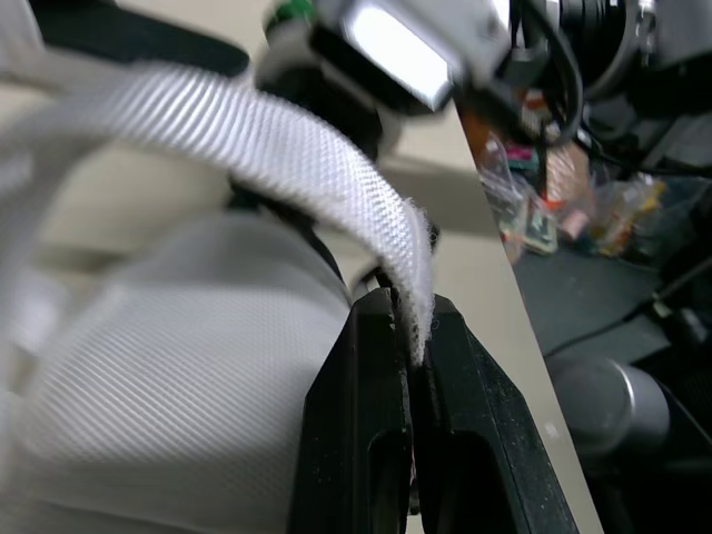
What's the camera's distance to the white webbing strap at (x=279, y=145)? Give it in centimetres. Return JSON.
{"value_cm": 5.8}
Distance of the white webbing strap at (x=279, y=145) relative to pixel (x=349, y=79)? Give it in centimetres. Return JSON.
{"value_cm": 6.3}
distance camera pixel (x=349, y=79)
Give it in centimetres. Return JSON.
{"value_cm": 11.2}
